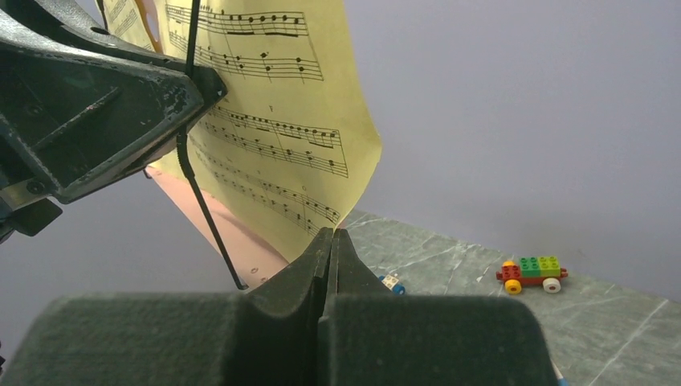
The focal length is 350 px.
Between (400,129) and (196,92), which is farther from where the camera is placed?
(400,129)

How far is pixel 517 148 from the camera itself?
60.4 cm

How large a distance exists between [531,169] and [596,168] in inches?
3.83

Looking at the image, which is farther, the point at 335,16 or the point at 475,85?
the point at 475,85

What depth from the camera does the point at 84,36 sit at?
0.16m

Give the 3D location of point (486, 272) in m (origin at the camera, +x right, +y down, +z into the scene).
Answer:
(0.287, 0.166, 0.715)

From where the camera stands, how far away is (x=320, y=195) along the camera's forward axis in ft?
0.52

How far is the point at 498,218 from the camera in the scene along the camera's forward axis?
2.336ft

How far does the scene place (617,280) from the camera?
23.72 inches

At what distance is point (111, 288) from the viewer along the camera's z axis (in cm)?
72.9

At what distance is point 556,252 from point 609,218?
0.13 m

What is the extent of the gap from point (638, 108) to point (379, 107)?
45.7cm

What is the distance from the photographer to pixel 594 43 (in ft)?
1.49

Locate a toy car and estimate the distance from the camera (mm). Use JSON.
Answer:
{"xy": [530, 274], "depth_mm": 633}

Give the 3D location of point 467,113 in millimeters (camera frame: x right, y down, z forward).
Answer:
(221, -142, 635)

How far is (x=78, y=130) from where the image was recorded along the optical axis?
0.495 feet

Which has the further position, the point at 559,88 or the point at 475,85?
the point at 475,85

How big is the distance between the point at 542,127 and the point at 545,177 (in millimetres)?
91
